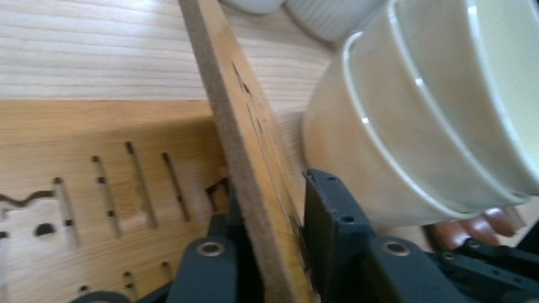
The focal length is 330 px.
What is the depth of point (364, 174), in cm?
16.7
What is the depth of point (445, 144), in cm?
13.2
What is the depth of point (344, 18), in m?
0.271
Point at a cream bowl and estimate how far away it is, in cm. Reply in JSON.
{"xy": [423, 143], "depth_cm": 13.9}
